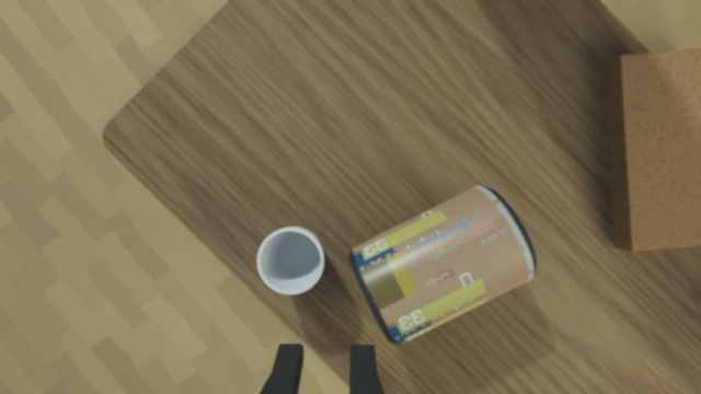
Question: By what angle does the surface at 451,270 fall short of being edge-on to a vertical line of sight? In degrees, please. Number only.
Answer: 87

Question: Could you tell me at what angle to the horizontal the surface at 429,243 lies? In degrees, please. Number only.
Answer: 37

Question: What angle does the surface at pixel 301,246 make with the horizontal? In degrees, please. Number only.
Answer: 0

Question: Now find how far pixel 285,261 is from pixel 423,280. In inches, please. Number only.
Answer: 5

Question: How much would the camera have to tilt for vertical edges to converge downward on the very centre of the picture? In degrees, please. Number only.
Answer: 2

